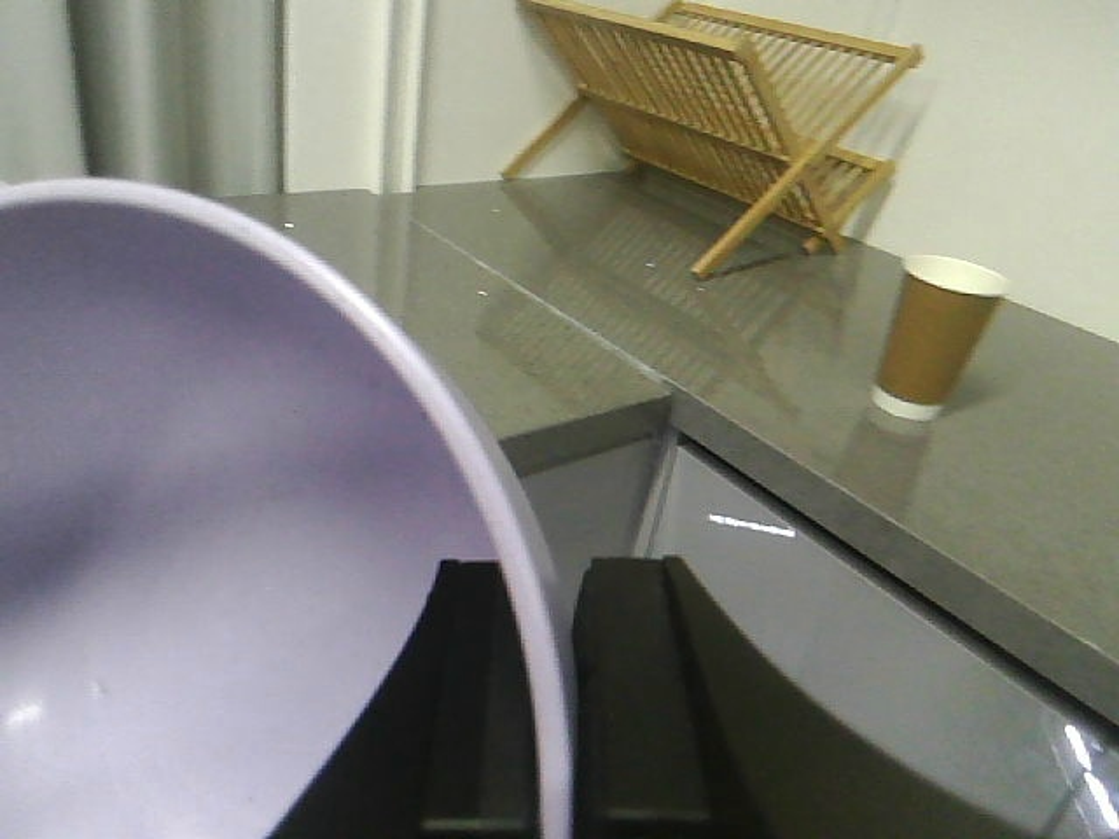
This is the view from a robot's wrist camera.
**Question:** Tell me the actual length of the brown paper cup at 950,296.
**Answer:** 15.2 centimetres

